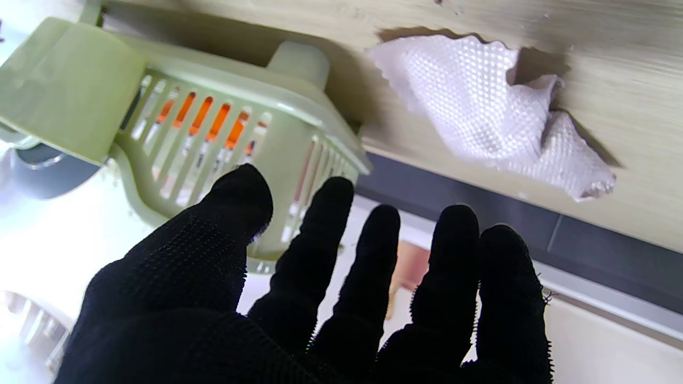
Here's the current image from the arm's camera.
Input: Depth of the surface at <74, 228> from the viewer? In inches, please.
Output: 33.8
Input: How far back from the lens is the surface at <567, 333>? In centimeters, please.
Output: 47.3
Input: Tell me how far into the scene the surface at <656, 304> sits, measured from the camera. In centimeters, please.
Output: 43.6
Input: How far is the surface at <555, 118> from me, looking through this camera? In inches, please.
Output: 7.8
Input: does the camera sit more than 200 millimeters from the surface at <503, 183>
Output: Yes
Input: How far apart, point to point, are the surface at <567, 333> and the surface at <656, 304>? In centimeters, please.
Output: 13.1
